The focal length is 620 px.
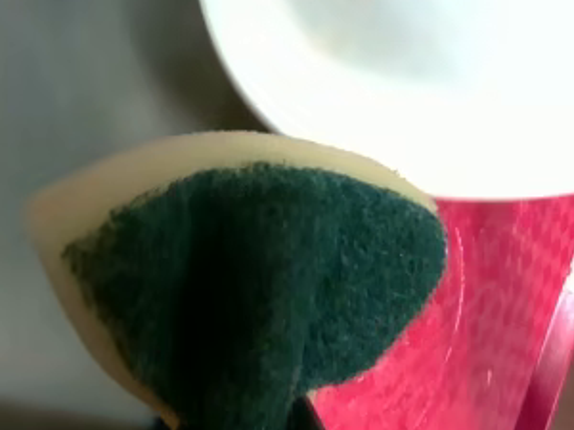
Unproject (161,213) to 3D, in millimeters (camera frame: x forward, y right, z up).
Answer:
(76, -15, 0)

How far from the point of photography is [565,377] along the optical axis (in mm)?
420

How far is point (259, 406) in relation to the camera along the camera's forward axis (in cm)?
7.7

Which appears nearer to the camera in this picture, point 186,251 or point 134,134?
point 186,251

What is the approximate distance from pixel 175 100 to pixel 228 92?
2.1 cm

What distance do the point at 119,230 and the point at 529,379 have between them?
1.289ft

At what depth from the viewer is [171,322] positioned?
0.259 feet

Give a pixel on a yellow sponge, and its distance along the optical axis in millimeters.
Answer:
(253, 272), 77 millimeters

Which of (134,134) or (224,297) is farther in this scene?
(134,134)

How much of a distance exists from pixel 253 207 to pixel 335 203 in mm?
12

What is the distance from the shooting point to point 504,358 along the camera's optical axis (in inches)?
14.92

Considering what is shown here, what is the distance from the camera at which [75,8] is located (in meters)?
0.160

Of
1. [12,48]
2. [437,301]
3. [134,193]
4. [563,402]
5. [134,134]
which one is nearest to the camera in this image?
[134,193]

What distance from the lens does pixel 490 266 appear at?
1.132 feet

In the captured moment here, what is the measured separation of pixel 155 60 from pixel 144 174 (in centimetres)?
10.9

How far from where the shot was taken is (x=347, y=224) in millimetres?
84

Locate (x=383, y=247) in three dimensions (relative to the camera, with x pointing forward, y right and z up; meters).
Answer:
(0.088, 0.013, -0.005)

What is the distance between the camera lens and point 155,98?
0.182 meters
